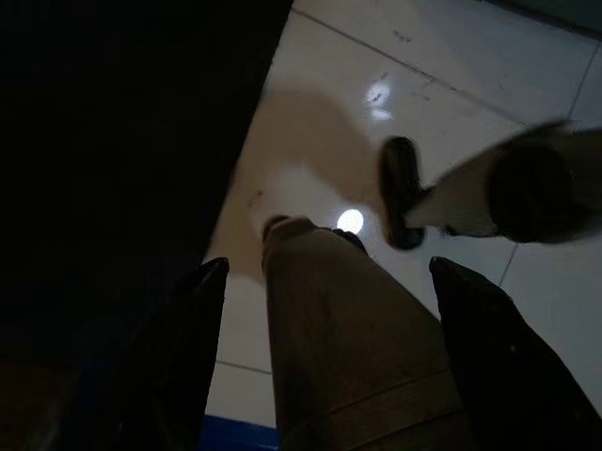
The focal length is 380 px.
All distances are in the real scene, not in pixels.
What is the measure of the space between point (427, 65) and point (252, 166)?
321mm

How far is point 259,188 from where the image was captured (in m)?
0.578

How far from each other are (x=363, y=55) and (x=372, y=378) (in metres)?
0.565

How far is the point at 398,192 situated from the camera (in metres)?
0.587

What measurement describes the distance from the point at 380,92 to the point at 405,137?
0.266 feet

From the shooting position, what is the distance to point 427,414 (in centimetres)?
9.2

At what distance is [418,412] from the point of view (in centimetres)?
9.3

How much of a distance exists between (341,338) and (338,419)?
0.084ft

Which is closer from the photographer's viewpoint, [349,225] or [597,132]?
[597,132]

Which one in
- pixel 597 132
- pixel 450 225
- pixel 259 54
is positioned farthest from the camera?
pixel 259 54

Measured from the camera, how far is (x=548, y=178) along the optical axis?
260 millimetres

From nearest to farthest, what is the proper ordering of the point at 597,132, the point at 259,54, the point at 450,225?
the point at 597,132, the point at 450,225, the point at 259,54

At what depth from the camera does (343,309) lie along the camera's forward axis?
0.129 meters

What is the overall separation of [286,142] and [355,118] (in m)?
0.114

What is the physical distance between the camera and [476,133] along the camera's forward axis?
0.625m

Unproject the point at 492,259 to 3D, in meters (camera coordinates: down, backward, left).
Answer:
(0.059, -0.663, -0.339)

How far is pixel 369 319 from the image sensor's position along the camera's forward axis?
0.121 metres

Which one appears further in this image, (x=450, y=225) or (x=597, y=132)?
(x=450, y=225)

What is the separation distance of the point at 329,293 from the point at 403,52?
55.3 cm

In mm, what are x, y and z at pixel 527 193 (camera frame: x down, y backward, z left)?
(-25, -275, -167)

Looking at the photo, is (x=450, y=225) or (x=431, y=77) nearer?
(x=450, y=225)

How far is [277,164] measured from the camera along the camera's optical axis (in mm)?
577

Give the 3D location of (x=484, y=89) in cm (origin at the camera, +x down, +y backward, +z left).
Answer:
(-22.6, -61.6, -30.3)
